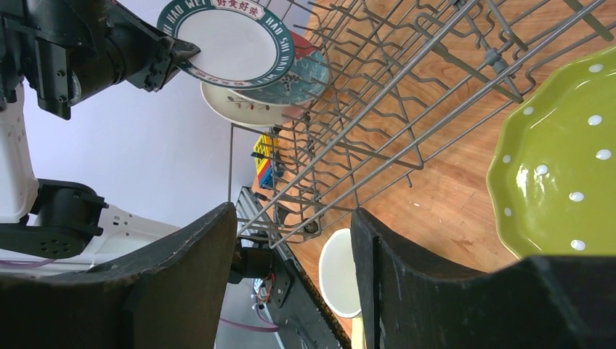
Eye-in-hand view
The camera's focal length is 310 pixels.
Operator: My fingers vs the plate seen at (553,167): how far apart, left to right? Measure in inches. Round it. Just the number. Positive means left.
Robot: -8
Operator: I need the approach-axis distance from the fingertips to the plate seen at (553,167). Measure in inches. Round it. Just the number.
Robot: 3
